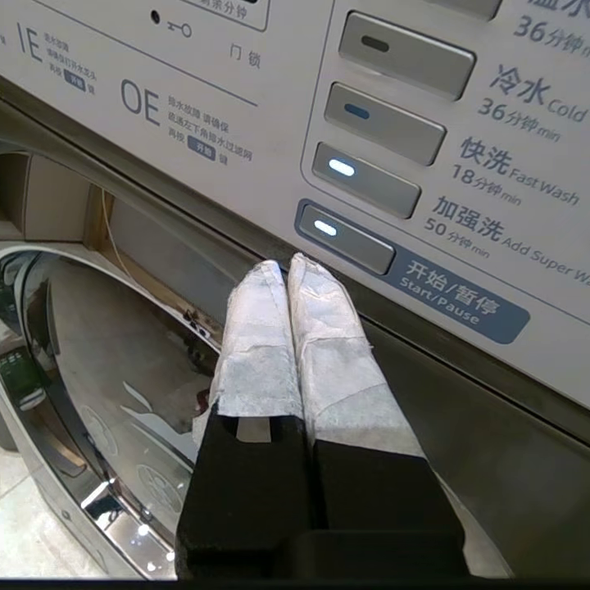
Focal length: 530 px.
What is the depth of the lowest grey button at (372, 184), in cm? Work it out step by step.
Physical span ≈ 2.6 cm
Opposite edges: (315, 157), (415, 204)
Span in pixels = √((415 − 315)² + (204 − 157)²) = 110 px
Distance from the camera = focal length × physical span ÷ span in pixels = 530 × 2.6 ÷ 110 = 12.5 cm
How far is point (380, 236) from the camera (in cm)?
13.2
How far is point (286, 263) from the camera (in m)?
0.15
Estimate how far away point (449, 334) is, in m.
0.14
